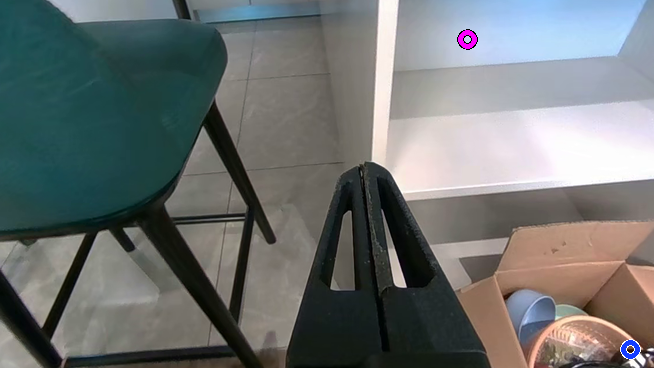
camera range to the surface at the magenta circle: 71 centimeters
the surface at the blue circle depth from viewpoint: 60 centimeters
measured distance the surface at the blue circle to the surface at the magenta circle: 61 centimeters
